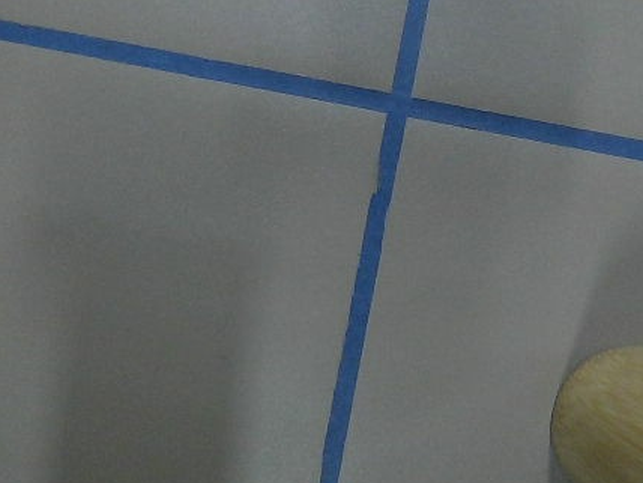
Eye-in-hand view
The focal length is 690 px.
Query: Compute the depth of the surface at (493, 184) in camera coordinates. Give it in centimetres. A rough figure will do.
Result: That's 34 centimetres.
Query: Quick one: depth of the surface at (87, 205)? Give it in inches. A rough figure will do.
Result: That's 14 inches.
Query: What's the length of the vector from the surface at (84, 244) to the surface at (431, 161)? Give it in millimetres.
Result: Somewhere around 177 millimetres.
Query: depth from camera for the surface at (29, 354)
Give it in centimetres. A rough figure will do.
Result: Roughly 35 centimetres from the viewpoint.
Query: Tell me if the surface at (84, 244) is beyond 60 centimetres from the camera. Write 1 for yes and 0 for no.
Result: 0
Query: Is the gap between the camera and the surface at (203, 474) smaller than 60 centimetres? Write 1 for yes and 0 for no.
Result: 1
